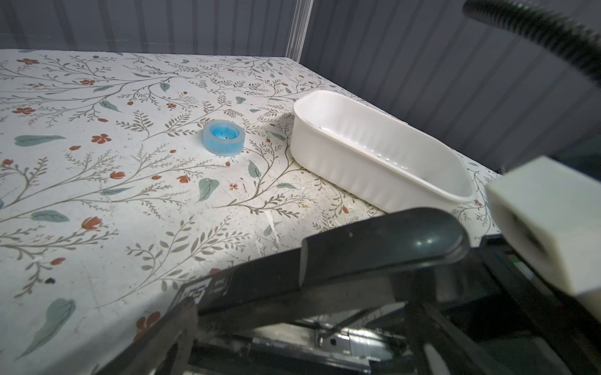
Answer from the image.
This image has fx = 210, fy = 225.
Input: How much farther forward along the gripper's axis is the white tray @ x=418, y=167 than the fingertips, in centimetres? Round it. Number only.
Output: 28
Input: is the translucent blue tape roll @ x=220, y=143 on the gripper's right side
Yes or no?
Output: no
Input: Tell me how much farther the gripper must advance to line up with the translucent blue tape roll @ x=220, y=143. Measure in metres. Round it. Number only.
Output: 0.19
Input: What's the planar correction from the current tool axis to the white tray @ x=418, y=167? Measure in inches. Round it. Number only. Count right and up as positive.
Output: 8, -2
